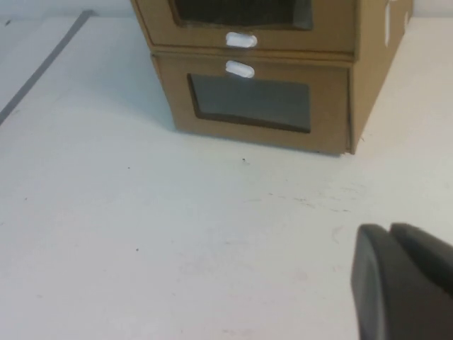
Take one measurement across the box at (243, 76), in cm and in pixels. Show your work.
True size ≈ 32.2 cm
Edge pixels: (159, 76), (385, 76)
Apparent size = 385 - 159 = 226 px
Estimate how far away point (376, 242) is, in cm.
9.4
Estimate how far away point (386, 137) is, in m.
0.57
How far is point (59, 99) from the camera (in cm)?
84.1
